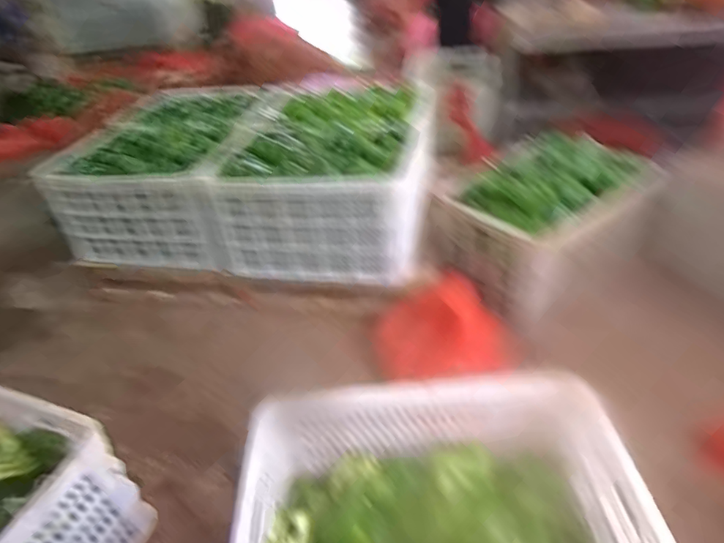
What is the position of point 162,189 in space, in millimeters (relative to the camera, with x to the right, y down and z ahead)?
(-500, -207, 1247)

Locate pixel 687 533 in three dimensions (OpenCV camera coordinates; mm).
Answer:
(538, 434, 839)

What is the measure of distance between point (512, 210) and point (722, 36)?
1.10 meters

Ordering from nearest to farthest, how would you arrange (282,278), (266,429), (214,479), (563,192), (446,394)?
(266,429)
(446,394)
(214,479)
(563,192)
(282,278)

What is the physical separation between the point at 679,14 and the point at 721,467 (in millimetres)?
1450

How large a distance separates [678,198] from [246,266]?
3.749 ft

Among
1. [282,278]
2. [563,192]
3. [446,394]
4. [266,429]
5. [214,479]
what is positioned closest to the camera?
[266,429]

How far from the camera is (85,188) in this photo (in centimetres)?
127.5

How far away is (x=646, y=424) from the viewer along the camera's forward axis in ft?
3.23

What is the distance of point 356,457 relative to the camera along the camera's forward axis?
0.86 metres

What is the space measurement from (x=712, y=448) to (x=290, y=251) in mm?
957

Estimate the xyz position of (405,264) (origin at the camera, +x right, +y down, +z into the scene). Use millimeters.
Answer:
(110, -17, 1260)

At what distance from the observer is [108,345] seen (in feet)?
4.65

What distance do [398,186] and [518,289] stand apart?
1.276 feet

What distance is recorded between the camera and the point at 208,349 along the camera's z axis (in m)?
1.47

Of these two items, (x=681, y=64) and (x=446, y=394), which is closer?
(x=446, y=394)

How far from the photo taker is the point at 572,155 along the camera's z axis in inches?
52.80

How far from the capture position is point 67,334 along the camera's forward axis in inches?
56.06

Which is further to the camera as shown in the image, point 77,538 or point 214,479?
point 214,479

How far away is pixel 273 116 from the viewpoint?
156.1 cm

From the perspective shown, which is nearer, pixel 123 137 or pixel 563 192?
pixel 563 192

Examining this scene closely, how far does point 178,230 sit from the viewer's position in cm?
134.9

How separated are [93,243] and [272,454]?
97.7 centimetres
